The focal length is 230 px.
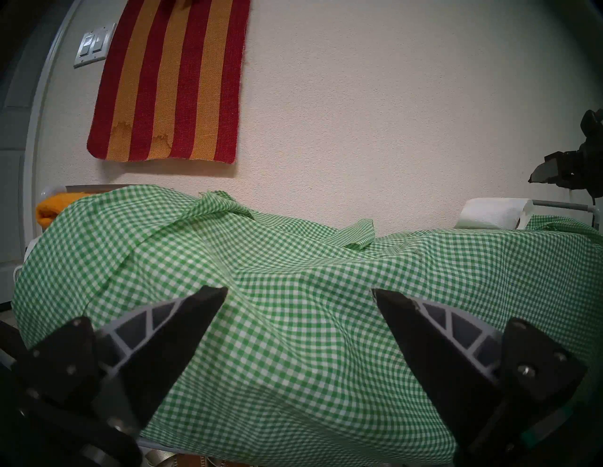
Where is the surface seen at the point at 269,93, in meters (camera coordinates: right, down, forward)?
(-0.067, -0.304, 0.479)

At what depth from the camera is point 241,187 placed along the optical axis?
0.500 m

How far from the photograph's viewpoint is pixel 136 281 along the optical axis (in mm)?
144

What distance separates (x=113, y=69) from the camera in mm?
418

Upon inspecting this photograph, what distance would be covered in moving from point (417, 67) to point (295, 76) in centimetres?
30.8

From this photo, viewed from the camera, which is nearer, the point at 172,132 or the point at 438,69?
the point at 172,132

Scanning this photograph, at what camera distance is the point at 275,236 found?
24.0cm

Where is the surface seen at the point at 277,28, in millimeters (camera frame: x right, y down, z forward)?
(-51, -466, 459)

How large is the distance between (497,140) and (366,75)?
41.8 centimetres

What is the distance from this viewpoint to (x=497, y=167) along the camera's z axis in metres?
0.557

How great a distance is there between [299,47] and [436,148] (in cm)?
40.5

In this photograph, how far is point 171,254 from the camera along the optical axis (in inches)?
5.78

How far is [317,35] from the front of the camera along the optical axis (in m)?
0.469

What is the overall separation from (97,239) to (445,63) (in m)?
0.779

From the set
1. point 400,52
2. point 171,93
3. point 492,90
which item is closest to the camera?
point 171,93

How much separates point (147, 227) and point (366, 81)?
21.69 inches

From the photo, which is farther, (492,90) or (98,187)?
(492,90)

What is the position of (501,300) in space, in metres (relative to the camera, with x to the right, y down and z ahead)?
(0.195, 0.067, 0.191)

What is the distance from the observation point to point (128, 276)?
14.3cm

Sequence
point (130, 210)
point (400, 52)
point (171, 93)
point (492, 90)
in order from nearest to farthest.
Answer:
point (130, 210) < point (171, 93) < point (400, 52) < point (492, 90)

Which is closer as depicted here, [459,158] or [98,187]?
[98,187]

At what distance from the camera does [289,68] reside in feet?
1.559

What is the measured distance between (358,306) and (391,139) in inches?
18.89
